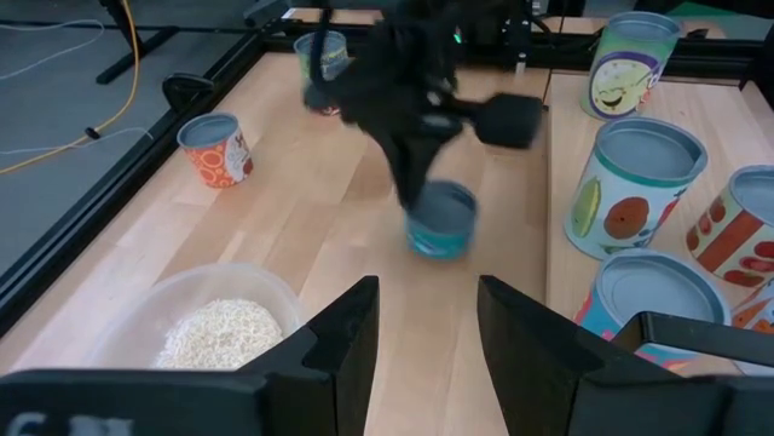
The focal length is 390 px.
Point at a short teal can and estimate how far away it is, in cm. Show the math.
Pixel: (442, 213)
Edge pixels: (434, 258), (447, 181)
Apparent size = sqrt((447 - 434)^2 + (258 - 181)^2) = 78 px
Physical size ≈ 6.9 cm
Distance = focal length * physical size / apparent size = 390 * 6.9 / 78 = 34.5 cm
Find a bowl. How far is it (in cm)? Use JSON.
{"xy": [130, 344], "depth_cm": 28.8}
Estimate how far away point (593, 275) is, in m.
0.29
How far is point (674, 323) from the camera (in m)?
0.12
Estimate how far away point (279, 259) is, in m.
0.37
